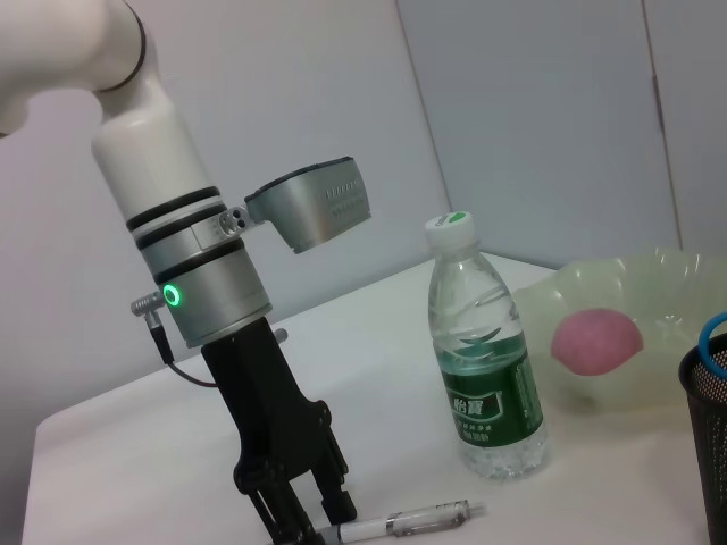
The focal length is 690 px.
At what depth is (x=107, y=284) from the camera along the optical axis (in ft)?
2.74

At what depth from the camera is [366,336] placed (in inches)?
30.59

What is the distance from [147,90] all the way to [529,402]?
302mm

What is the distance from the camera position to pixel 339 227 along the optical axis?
0.40 meters

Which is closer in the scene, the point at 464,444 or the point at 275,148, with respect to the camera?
the point at 464,444

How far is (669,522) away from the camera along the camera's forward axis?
1.268ft

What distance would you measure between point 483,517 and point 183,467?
29.1 centimetres

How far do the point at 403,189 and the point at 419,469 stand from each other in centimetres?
52.7

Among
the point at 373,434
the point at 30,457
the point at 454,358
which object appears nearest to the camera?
the point at 454,358

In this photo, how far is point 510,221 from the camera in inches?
34.05

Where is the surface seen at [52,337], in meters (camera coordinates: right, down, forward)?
(-0.378, 0.076, 0.824)

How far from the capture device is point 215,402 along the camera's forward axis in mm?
717

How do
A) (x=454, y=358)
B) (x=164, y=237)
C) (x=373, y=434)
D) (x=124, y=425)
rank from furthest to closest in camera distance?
(x=124, y=425)
(x=373, y=434)
(x=454, y=358)
(x=164, y=237)

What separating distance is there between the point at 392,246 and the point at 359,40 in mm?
279

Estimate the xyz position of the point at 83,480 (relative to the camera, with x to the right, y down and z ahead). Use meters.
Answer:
(-0.263, 0.189, 0.633)

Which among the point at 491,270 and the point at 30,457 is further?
the point at 30,457

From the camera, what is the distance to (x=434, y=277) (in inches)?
17.67

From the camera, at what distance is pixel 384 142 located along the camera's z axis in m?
0.93

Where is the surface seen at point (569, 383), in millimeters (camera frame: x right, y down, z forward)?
(140, 78, 489)

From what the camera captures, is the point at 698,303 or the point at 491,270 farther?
the point at 698,303

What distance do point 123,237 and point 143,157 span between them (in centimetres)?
48.0

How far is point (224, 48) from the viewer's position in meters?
0.83

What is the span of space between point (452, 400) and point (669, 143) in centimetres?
31.6
